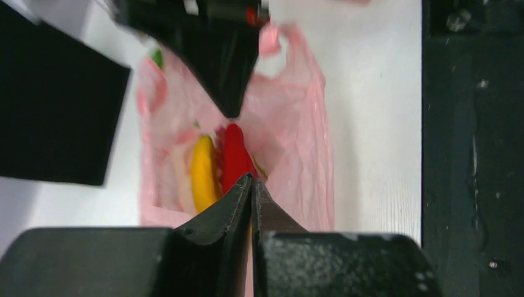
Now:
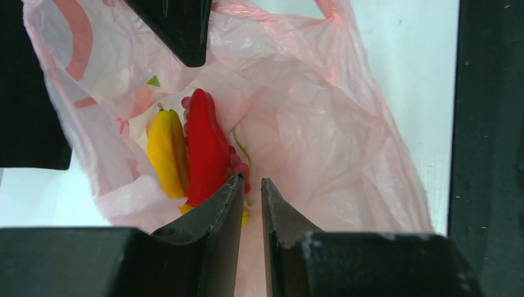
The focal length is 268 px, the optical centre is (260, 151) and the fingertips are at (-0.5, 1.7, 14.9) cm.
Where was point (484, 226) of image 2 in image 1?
[447, 227]
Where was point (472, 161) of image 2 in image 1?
[436, 179]
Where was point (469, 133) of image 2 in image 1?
[433, 159]
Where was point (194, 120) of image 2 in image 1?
[228, 146]
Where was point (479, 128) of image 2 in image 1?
[439, 154]
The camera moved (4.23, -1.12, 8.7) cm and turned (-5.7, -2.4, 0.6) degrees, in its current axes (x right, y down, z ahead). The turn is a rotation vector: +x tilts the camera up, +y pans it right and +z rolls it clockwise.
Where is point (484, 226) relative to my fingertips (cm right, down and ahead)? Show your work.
Same point in image 1: (447, 227)
Lens distortion: small
Without the rotation = (447, 227) rotated by (5.7, 2.4, -0.6) degrees = (460, 199)
Disparity in y = 199 - 226 = -27 px
Pixels from centre = 199 - 151 = 48 px
Depth = (focal length * move down - pixels from centre * move ahead) / disparity = (268 * (-1.12) - 48 * 8.7) / (-27) = (-300.16 - 417.6) / (-27) = -717.76 / (-27) = 26.6 cm
Right of the camera ~ 22.5 cm
Down from the camera ~ 7.5 cm
From the fingertips = (right, down, depth) - fingertips = (22.5, 7.5, 26.6) - (-0.5, 1.7, 14.9) = (23.0, 5.8, 11.7) cm
Would the fingertips close on that exact spot? no
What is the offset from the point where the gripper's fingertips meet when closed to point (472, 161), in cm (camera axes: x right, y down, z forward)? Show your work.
Same point in image 1: (436, 179)
Lens distortion: small
Without the rotation = (436, 179) rotated by (5.7, 2.4, -0.6) degrees = (452, 151)
Disparity in x = 452 - 472 = -20 px
Pixels from centre = 452 - 260 = 192 px
Depth = (focal length * move right - pixels from centre * move ahead) / disparity = (268 * 4.23 - 192 * 8.7) / (-20) = (1133.64 - 1670.4) / (-20) = -536.76 / (-20) = 26.8 cm
Right of the camera ~ 21.5 cm
Down from the camera ~ 1.0 cm
From the fingertips = (right, down, depth) - fingertips = (21.5, 1.0, 26.8) - (-0.5, 1.7, 14.9) = (22.0, -0.7, 11.9) cm
Would the fingertips close on that exact spot? no
